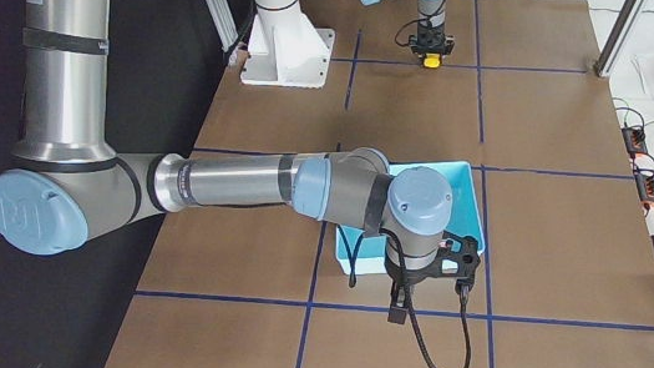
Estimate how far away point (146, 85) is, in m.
1.172
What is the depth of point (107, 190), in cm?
62.7
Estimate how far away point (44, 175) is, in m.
0.568
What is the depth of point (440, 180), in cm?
53.6
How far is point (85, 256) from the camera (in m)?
1.005
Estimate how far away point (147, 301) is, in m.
1.028
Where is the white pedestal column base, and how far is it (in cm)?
(284, 46), 137.3 cm
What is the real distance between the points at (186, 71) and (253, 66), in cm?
20.1
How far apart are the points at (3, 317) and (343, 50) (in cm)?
109.6
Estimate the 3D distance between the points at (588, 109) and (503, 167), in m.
0.355
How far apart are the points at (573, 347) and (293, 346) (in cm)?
59.3
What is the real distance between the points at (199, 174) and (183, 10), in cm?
85.7
